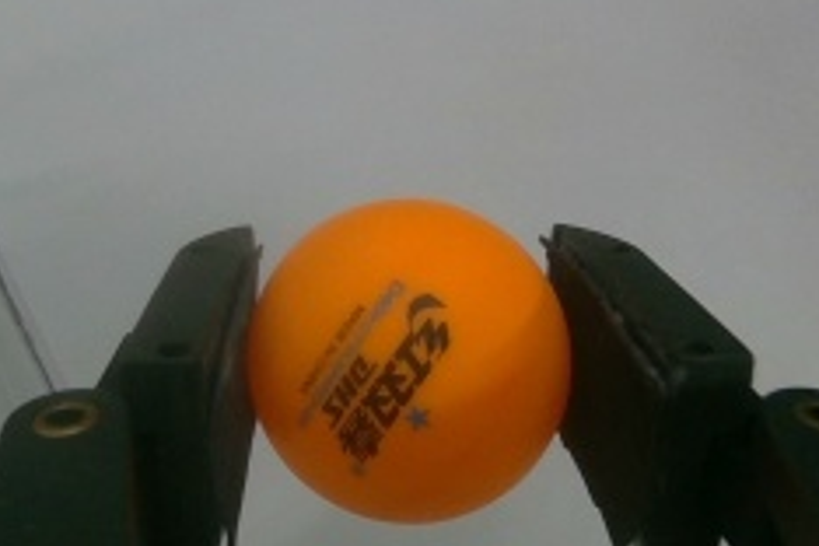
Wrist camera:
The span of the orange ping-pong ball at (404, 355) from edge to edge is 3.6 centimeters.
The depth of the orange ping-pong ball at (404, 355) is 8.1 centimeters.
